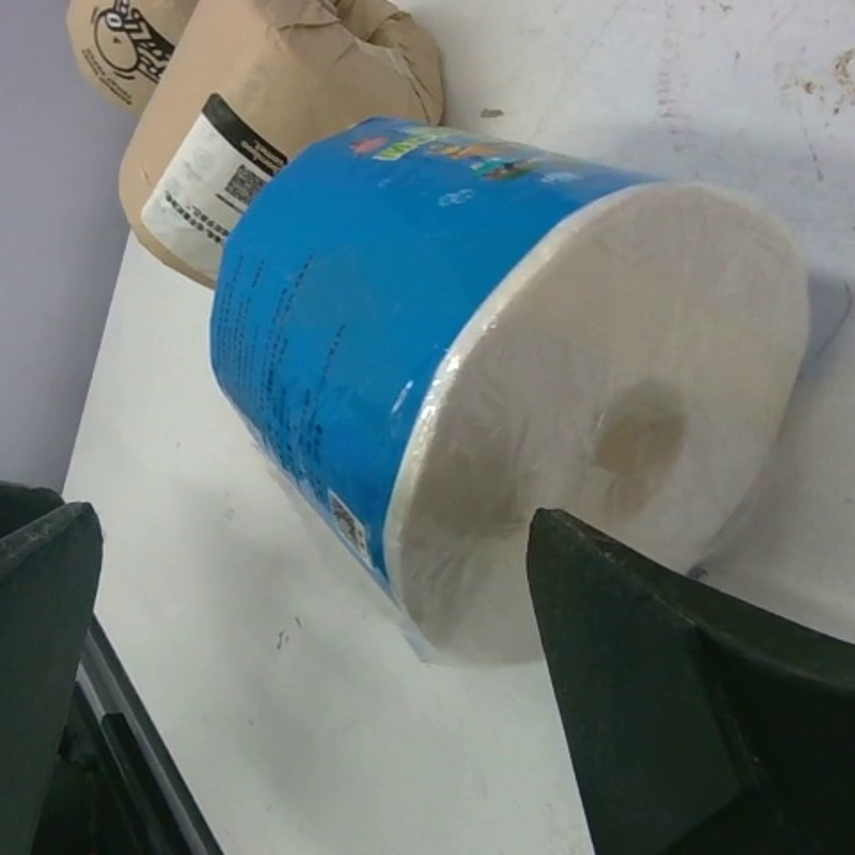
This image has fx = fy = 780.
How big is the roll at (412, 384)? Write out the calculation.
Real span ≈ 14.1 cm
Edges: (210, 339), (763, 463)
Span in pixels = √((763 − 210)² + (463 − 339)²) = 567 px
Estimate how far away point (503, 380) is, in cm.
13.6
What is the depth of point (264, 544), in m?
0.376
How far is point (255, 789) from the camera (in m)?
0.347
